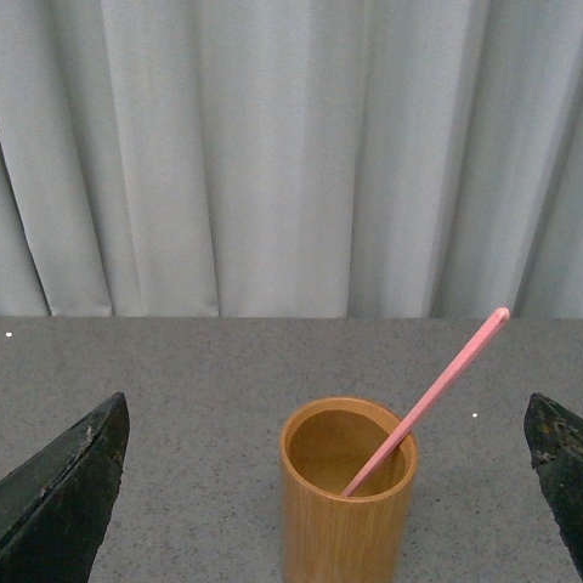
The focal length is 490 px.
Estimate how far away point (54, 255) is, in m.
0.582
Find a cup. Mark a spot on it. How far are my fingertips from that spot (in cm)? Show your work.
Where the fingertips would meet: pixel (315, 406), depth: about 10.0 cm
Cup: pixel (340, 539), depth: about 26.6 cm
Forward = object depth - fingertip depth = 26.6 - 10.0 = 16.6 cm
Right of the fingertips: about 2.7 cm
Down from the fingertips: about 11.1 cm
Straight-line distance = sqrt(forward^2 + right^2 + down^2) = sqrt(16.6^2 + 2.7^2 + 11.1^2) = 20.2 cm
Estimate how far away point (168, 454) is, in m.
0.439
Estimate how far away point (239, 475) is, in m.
0.420
